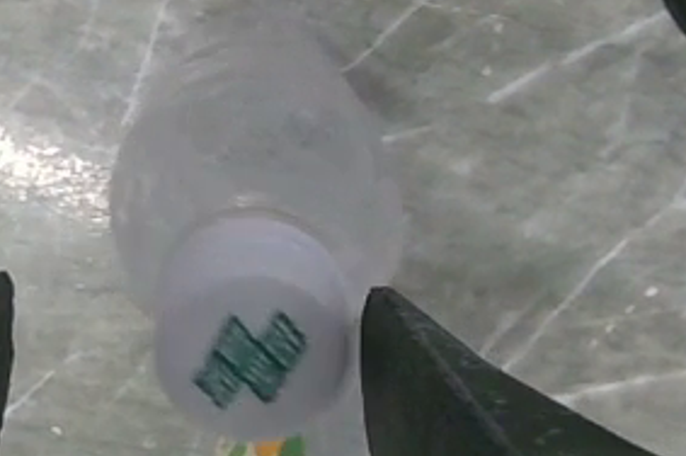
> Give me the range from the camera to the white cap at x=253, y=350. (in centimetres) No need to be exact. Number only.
14
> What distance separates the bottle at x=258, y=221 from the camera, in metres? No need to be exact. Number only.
0.15
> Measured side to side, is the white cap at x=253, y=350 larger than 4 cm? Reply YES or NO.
NO
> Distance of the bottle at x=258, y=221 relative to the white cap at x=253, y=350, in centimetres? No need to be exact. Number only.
2
